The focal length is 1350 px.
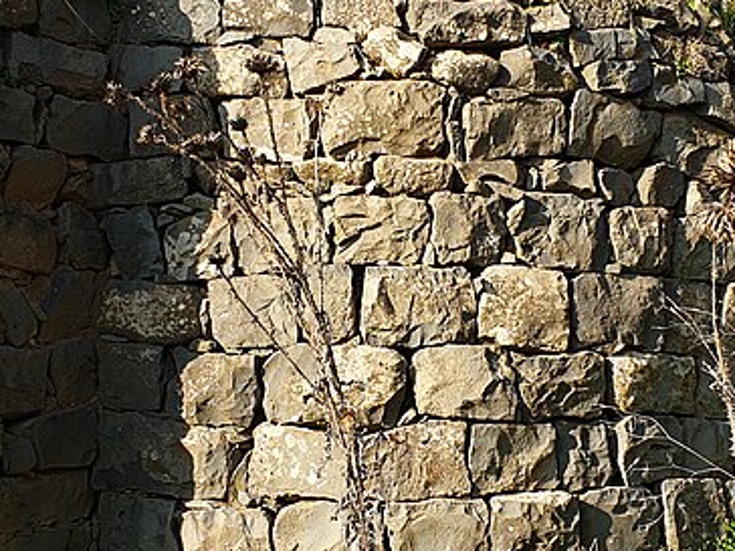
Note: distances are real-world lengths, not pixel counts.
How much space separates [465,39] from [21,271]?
2.07 m

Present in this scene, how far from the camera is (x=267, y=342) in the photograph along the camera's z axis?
558 cm

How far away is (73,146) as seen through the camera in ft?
18.9

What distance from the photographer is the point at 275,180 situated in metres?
5.60

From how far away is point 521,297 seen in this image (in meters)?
5.53

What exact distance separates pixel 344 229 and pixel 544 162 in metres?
0.91

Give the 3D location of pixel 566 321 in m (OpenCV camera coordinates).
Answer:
(0.82, 0.19, 5.56)

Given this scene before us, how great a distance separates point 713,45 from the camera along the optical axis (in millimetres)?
6235

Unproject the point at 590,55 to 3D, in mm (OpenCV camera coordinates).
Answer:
(963, -949, 5843)

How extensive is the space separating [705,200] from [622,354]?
820mm

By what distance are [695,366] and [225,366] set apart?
2.03 m

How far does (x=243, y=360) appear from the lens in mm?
5595

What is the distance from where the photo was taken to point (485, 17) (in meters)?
5.72

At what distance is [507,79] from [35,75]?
1.96 m

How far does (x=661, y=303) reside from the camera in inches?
227

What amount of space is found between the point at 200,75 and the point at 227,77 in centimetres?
13

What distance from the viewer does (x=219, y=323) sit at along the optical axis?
565cm

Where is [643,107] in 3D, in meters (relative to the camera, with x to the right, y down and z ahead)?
(1.21, -0.73, 5.93)
